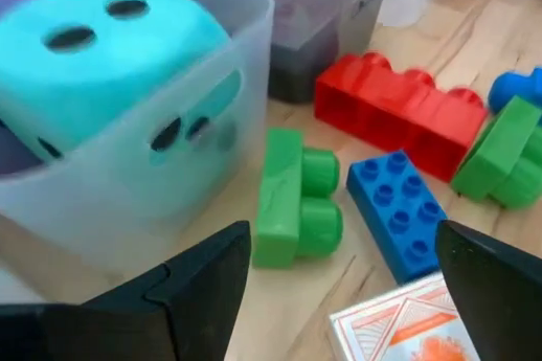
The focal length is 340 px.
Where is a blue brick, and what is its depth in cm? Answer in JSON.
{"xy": [406, 215], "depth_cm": 15.8}
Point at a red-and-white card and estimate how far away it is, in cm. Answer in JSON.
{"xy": [415, 324], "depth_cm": 13.0}
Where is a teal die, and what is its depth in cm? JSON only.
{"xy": [86, 57], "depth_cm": 11.6}
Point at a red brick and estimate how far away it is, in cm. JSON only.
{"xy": [410, 99], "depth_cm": 19.6}
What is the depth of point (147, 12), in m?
0.14
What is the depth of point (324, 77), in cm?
20.6
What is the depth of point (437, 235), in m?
0.11
